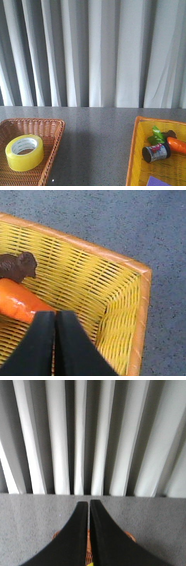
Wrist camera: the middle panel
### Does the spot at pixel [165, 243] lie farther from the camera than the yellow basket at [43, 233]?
Yes

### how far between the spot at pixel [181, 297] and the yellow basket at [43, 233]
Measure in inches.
8.9

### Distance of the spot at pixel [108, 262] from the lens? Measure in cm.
46.1

